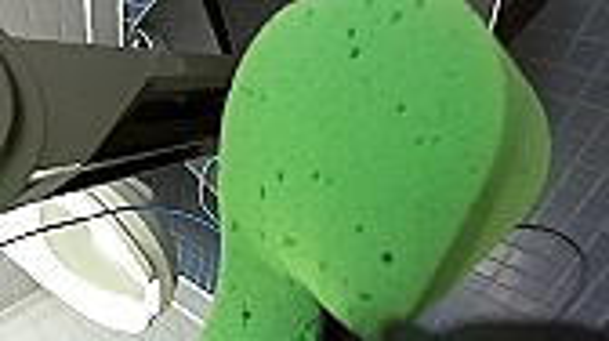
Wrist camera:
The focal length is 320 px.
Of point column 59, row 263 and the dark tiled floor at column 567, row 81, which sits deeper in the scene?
Point column 59, row 263.
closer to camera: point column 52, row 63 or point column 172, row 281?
Point column 52, row 63.
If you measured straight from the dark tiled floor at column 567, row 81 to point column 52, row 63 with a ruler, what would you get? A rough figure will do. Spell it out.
Seventy-five centimetres.
